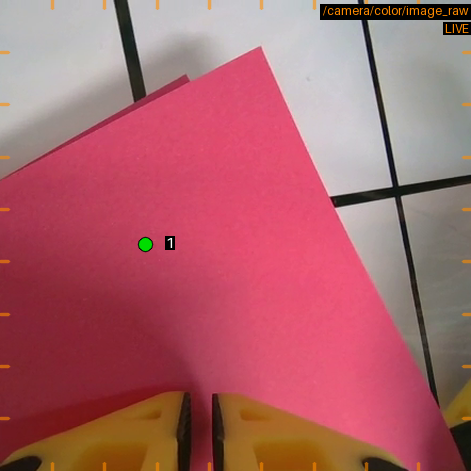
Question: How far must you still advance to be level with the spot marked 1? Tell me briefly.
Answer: 1.3 cm in the pointing direction.

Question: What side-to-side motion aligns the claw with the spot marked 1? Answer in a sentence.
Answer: I'd say 1.2 cm left.

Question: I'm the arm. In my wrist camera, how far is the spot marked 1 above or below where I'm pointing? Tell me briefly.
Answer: 3.5 cm up in the tool frame.

